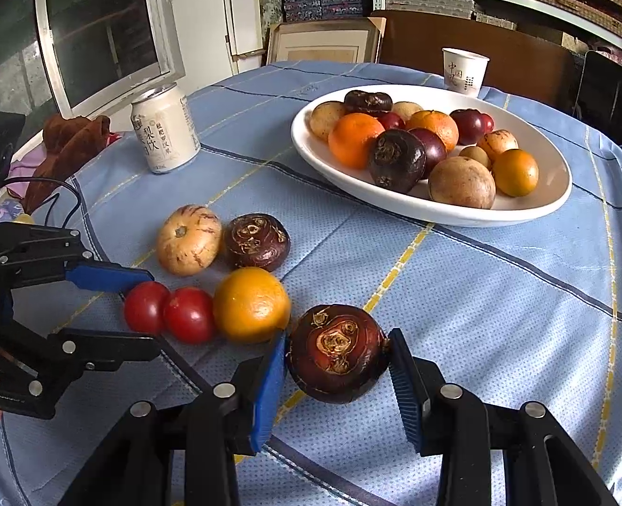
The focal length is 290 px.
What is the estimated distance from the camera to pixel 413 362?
0.295ft

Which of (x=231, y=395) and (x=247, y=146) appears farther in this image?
(x=247, y=146)

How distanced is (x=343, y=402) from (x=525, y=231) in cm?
18.0

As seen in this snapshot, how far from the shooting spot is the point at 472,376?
0.380 feet

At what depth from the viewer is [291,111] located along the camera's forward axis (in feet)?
1.172

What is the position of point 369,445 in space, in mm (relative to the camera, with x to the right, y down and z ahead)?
(23, 83, 104)

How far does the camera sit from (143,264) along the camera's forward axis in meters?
0.195

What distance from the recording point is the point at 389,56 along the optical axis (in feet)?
3.493

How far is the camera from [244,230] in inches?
6.58

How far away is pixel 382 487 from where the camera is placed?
0.290 ft

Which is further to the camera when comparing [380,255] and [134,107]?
[134,107]

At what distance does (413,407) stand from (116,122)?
142.9 centimetres

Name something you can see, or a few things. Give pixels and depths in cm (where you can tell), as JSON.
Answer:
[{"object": "white plate", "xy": [432, 217], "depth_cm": 15.8}, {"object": "brown cloth", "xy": [69, 144]}, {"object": "yellow-orange fruit", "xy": [251, 304], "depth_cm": 12.8}]

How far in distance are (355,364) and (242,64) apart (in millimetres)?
1688

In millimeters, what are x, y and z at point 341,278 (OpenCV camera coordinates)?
(17, 15, 165)

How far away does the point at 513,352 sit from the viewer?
118 mm

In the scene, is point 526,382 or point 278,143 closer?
point 526,382

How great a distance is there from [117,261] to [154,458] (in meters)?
0.196
